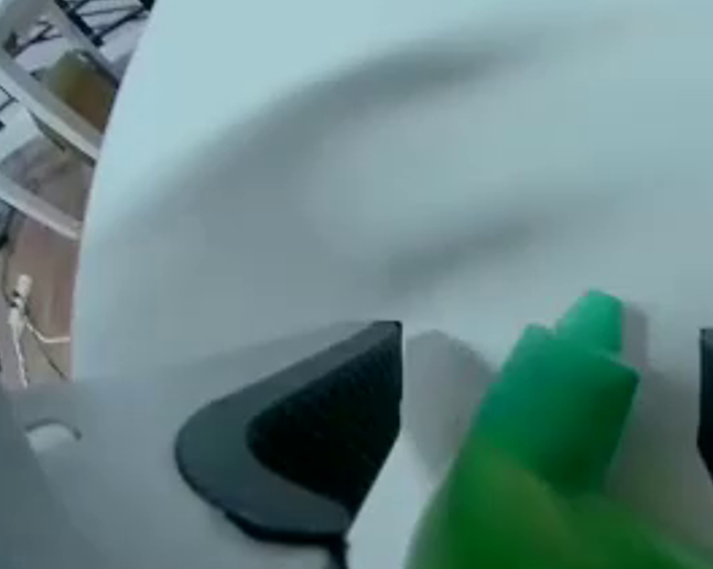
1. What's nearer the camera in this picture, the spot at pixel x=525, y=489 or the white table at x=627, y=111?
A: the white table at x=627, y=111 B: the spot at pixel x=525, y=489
B
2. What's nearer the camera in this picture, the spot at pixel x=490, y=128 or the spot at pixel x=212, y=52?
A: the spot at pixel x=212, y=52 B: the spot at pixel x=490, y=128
B
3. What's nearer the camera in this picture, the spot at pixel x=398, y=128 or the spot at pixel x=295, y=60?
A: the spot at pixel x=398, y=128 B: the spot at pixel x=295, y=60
A
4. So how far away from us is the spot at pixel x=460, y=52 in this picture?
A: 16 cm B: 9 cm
A
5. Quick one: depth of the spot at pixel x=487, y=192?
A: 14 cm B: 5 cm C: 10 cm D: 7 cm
A
